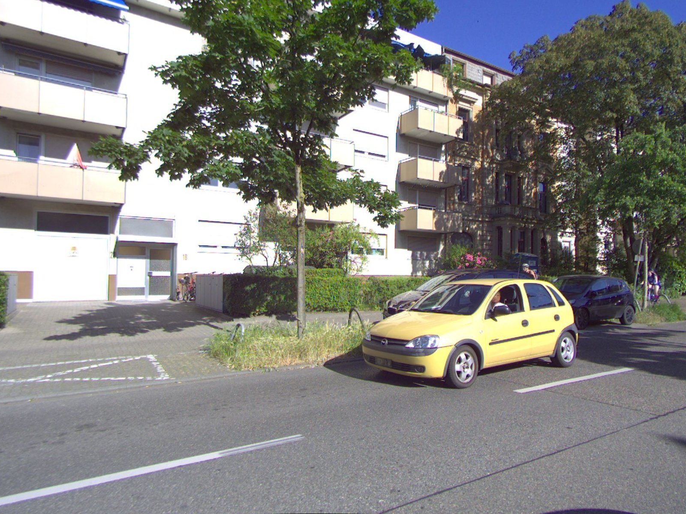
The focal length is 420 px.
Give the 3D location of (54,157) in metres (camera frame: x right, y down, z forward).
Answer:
(-9.91, -3.28, 14.05)

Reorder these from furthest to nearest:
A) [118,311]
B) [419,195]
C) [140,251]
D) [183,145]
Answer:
1. [419,195]
2. [140,251]
3. [118,311]
4. [183,145]

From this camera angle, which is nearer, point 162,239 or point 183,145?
point 183,145

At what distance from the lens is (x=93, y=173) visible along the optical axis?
14.7 meters

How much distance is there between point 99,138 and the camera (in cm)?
524

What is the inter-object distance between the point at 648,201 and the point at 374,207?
10577mm

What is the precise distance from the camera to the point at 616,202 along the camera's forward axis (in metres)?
14.8

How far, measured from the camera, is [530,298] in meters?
6.74

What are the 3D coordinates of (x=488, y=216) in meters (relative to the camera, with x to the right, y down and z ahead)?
(9.63, -2.59, 28.57)

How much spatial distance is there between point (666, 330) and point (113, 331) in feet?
45.3

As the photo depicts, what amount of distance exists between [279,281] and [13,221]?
34.1ft

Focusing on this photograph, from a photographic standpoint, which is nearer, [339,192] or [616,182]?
[339,192]

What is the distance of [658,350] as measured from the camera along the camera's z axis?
854 centimetres

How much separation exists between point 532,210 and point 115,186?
26.0 m

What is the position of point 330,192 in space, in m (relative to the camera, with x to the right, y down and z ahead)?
(-0.25, -1.26, 8.61)

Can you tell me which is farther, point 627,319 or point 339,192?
point 627,319

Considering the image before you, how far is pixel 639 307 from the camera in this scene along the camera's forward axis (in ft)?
50.7

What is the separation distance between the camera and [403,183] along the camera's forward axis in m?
25.1

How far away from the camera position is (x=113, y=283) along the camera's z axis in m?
16.5

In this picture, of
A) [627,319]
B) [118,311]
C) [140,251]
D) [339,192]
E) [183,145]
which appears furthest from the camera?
[140,251]

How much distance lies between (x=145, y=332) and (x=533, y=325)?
780 cm

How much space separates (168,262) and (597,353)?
15542 millimetres

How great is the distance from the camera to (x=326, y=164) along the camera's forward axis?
27.7ft
